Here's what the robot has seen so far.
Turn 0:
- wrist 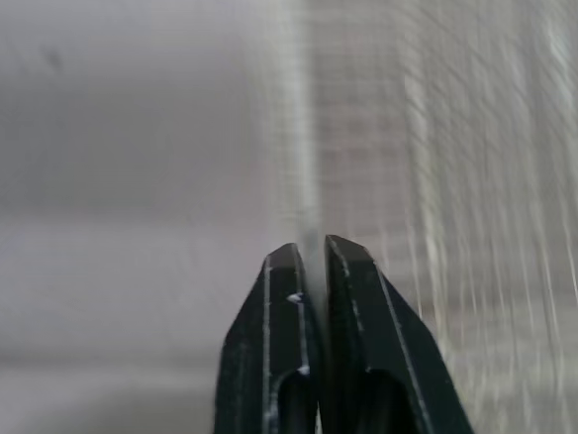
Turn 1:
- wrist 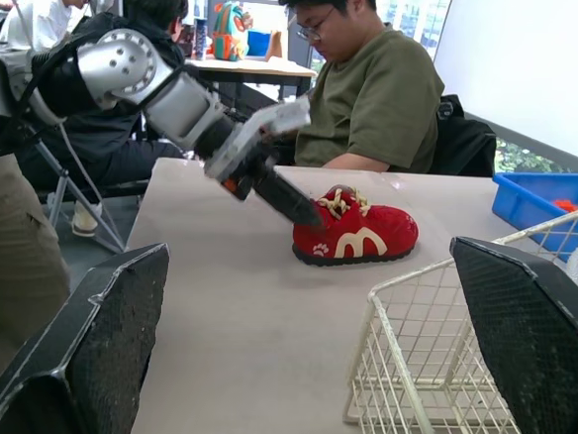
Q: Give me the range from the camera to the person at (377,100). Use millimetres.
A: 864
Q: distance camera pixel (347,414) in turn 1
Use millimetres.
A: 260
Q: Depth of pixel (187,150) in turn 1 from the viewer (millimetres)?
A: 369
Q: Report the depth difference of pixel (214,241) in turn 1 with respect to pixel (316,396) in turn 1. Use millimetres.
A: 156
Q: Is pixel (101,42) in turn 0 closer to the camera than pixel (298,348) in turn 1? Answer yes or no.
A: Yes
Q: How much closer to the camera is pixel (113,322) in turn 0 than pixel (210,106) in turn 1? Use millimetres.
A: 209
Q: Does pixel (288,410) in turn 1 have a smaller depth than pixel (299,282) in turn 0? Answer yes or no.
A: No
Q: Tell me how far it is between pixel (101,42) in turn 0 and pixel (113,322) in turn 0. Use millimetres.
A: 113
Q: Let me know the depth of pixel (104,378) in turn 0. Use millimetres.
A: 153
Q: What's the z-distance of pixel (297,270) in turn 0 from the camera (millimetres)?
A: 75
